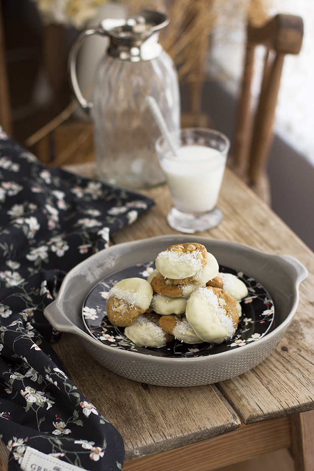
Query: Guess the length of the glass carafe. In centimeters, please.
Result: That's around 25.2 cm.
Query: Guess the length of the glass of milk located at (x=194, y=176). In centimeters, please.
Result: That's around 14.6 cm.
Query: Guess the length of the black floral plate. In centimeters, please.
Result: That's around 20.5 cm.
Query: For this photo, is the black floral plate or the glass of milk located at (x=194, y=176) closer to the camera?
Result: I'd say the black floral plate.
Query: width of the glass carafe? In centimeters, please.
Result: 15.2 cm or so.
